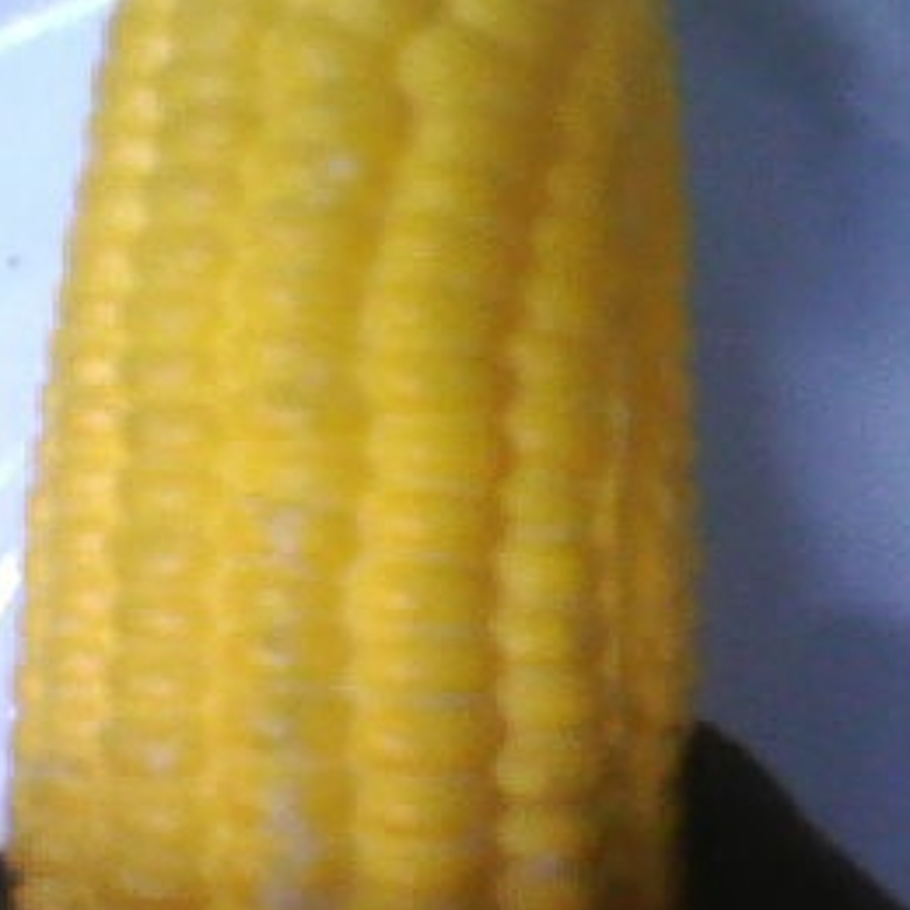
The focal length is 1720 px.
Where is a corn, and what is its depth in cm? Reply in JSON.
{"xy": [355, 645], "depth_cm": 9.6}
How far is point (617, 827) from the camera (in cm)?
10.0
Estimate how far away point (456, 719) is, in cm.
9.6
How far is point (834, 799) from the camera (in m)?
0.15
